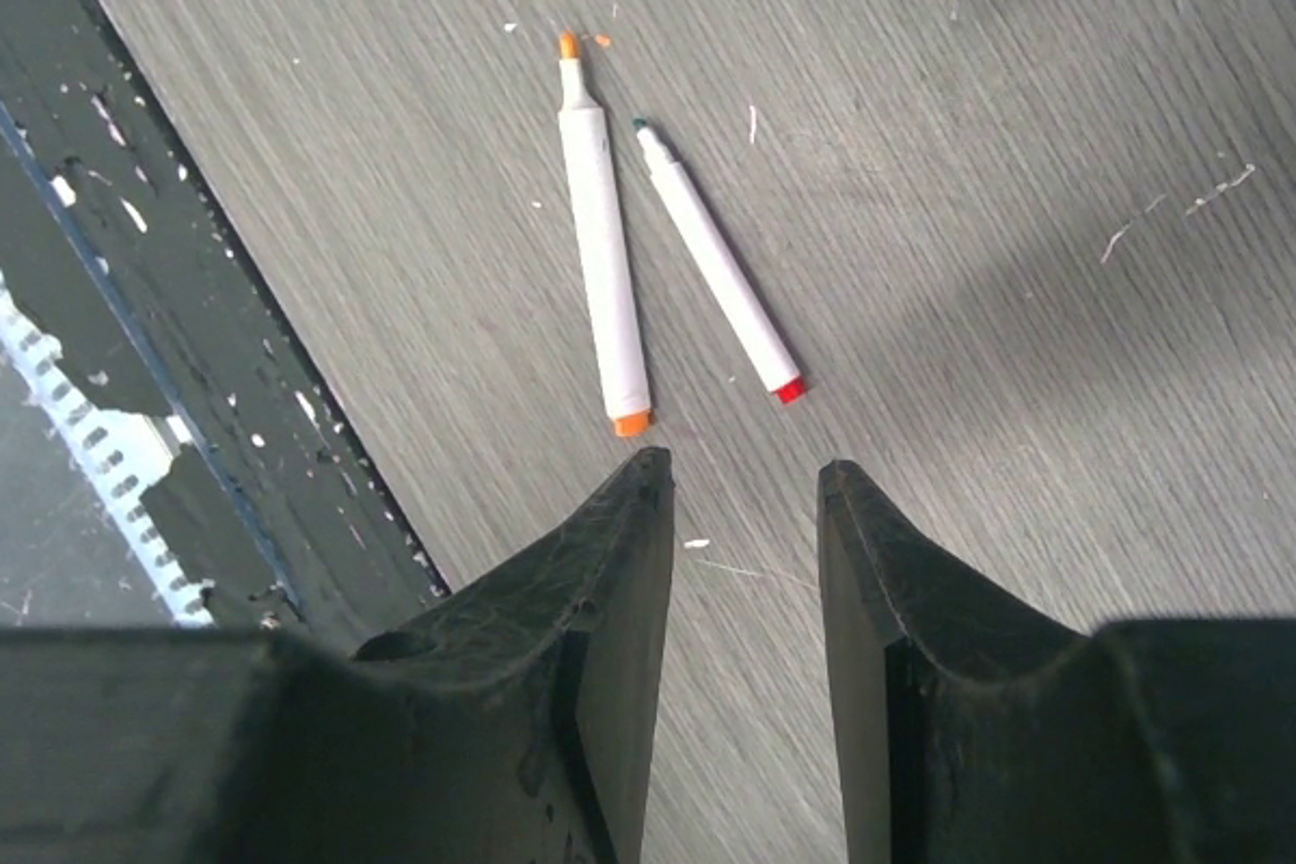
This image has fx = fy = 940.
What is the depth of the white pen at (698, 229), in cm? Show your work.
True size ≈ 8.6 cm
Edges: (637, 119), (793, 400)
Size in pixels = sqrt((793 - 637)^2 + (400 - 119)^2) = 321 px
Depth = focal length * true size / size in pixels = 940 * 8.6 / 321 = 25.2 cm
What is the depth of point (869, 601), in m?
0.088
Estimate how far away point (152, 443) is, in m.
0.348
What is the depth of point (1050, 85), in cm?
21.9
